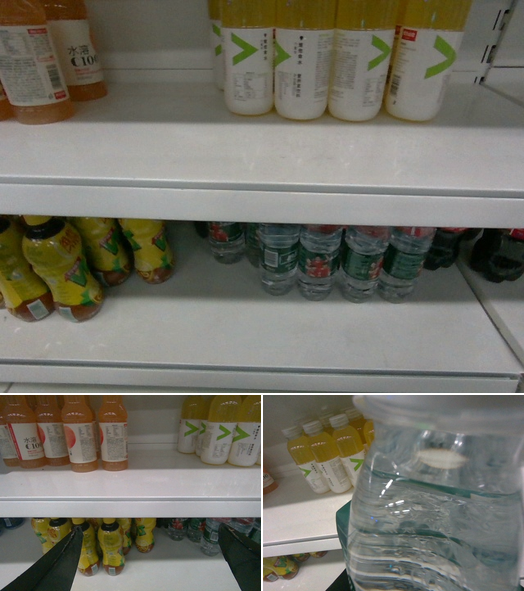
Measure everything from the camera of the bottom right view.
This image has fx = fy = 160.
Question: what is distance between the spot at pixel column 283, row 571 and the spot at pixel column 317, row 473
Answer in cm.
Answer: roughly 41.4cm

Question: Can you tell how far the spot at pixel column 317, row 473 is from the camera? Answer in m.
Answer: roughly 0.433m

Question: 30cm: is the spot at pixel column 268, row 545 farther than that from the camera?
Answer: yes

